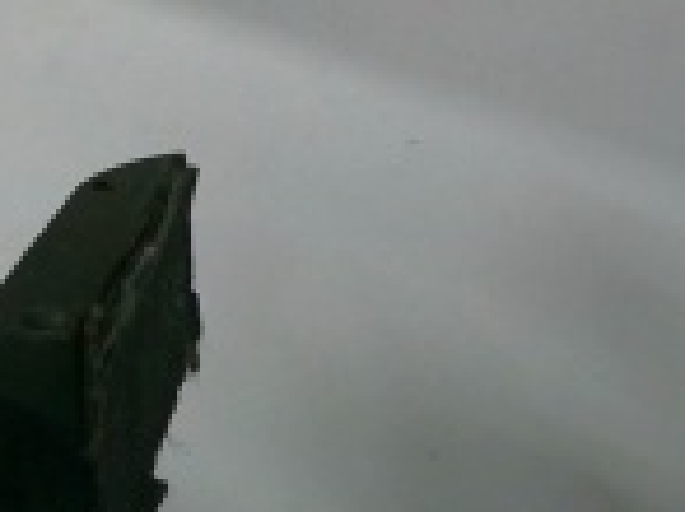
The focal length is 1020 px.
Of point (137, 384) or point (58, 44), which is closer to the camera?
point (137, 384)

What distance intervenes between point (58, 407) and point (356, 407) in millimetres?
70

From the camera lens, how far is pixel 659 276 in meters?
0.14

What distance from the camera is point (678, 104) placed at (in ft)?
0.49

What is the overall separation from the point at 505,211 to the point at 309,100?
0.116ft

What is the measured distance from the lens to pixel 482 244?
0.14 meters

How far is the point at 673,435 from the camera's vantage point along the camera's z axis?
0.13 metres

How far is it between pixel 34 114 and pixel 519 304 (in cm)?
8.0

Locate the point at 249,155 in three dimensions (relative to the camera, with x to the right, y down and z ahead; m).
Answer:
(-0.014, -0.015, 0.152)

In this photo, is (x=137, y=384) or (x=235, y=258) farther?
(x=235, y=258)

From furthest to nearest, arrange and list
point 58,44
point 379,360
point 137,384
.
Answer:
point 58,44
point 379,360
point 137,384

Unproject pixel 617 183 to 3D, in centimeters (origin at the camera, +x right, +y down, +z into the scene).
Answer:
(4.0, -1.1, 14.5)

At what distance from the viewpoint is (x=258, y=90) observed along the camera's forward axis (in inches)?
6.21

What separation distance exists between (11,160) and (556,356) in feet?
0.28

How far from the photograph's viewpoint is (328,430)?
13.2 centimetres

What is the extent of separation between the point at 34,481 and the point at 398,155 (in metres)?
0.09

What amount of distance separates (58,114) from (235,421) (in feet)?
0.19

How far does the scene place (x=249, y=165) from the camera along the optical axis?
15.1 centimetres

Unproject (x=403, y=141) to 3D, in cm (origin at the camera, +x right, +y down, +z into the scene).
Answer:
(0.9, -1.7, 15.1)

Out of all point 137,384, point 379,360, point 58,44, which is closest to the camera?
point 137,384

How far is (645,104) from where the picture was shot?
151 millimetres

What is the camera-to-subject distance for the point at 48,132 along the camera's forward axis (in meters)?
0.16
